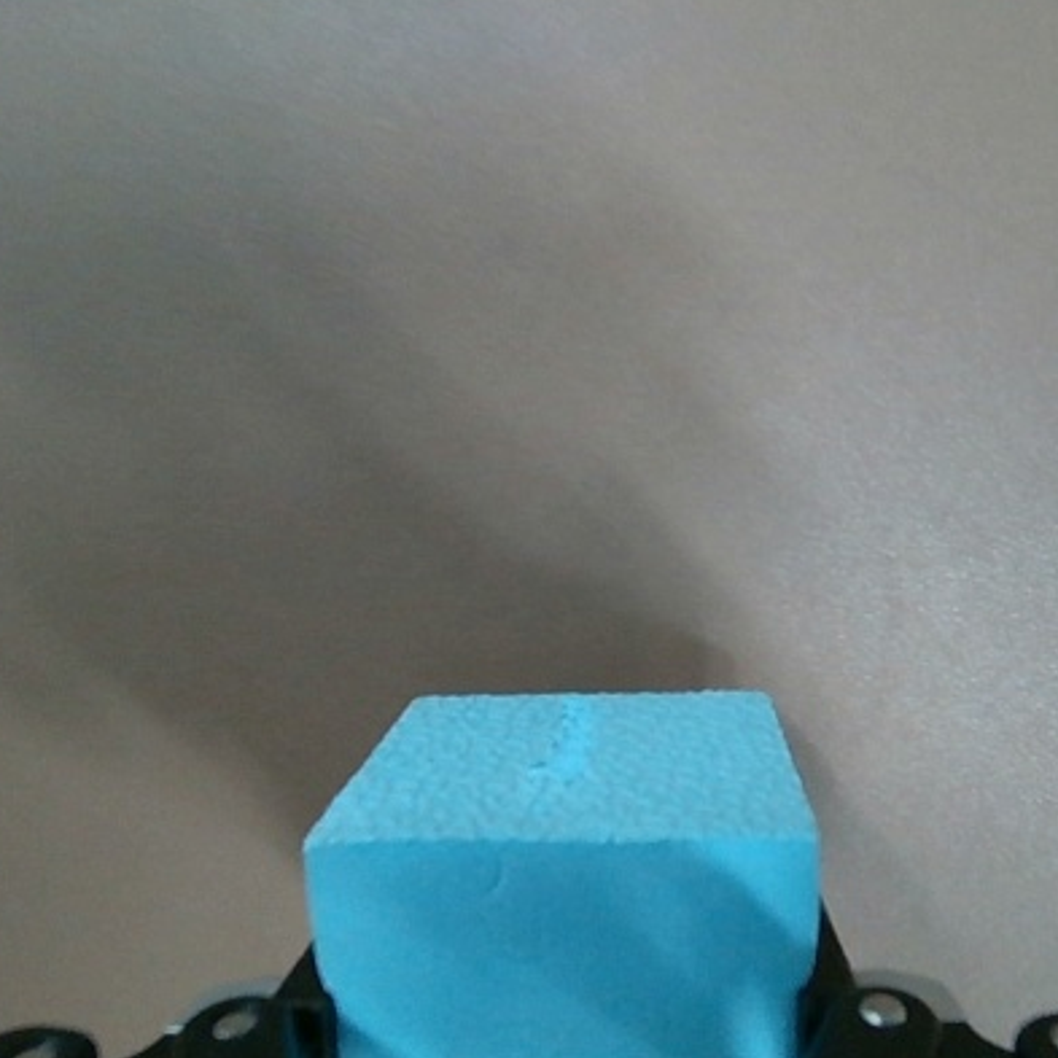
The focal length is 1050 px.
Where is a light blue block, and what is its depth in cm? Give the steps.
Position in the image: (561, 887)
Edge pixels: (313, 931), (817, 931)
Size in pixels = 817 - 313 = 504 px
True size ≈ 5.9 cm
Depth = focal length × true size / size in pixels = 1050 × 5.9 / 504 = 12.3 cm
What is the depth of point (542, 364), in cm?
18.7
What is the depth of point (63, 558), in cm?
19.2
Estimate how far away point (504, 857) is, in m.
0.119
